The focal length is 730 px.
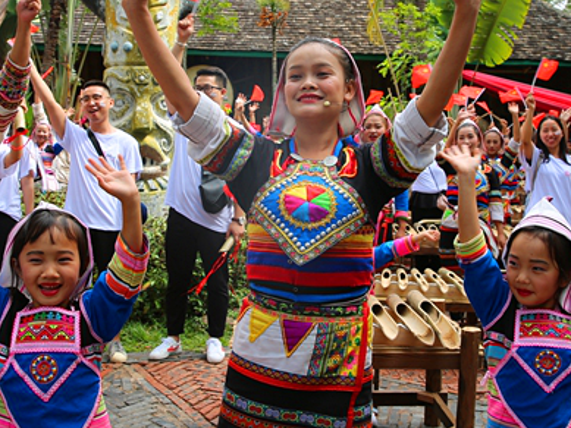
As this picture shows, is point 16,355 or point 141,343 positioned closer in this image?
point 16,355

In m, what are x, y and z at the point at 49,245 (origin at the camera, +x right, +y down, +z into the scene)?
(-0.81, 0.11, 2.49)

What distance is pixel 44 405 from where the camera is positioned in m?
2.43

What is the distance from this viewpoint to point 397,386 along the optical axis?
574 centimetres

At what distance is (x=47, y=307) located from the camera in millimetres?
2518

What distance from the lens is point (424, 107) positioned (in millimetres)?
2156

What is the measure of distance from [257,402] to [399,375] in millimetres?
4035

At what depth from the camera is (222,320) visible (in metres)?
6.00

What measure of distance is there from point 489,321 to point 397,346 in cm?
129

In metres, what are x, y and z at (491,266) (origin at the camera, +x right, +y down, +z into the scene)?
(0.77, 0.19, 2.76)

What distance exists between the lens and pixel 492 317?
9.09 feet

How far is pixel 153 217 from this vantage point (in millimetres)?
7802

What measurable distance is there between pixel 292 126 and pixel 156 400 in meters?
3.17

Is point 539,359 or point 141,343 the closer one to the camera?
point 539,359

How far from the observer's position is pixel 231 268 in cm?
786

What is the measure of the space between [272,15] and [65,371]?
43.9 feet

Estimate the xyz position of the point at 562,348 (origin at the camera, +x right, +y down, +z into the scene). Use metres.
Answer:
(0.99, 0.48, 2.63)

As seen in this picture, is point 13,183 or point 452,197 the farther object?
point 452,197

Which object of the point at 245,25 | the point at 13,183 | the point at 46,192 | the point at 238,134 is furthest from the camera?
the point at 245,25

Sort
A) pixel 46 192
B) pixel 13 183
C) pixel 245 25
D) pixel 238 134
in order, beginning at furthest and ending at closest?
pixel 245 25 → pixel 46 192 → pixel 13 183 → pixel 238 134

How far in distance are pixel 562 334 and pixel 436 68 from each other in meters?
1.15

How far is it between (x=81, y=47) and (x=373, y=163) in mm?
15839

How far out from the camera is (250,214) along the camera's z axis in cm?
238
